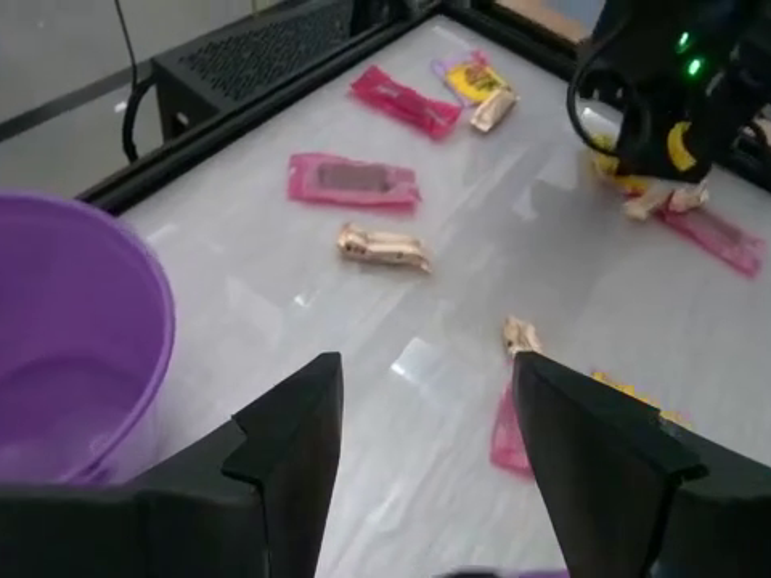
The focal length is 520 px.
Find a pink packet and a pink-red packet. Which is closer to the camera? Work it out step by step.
Pink packet: pixel (333, 179), depth ≈ 44.1 cm
Pink-red packet: pixel (432, 114), depth ≈ 52.8 cm
Depths: 44.1 < 52.8
Closer to the camera: pink packet
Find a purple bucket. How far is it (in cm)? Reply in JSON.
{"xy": [18, 304], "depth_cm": 26.5}
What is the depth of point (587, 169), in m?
0.538
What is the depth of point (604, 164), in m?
0.533
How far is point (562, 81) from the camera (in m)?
0.635
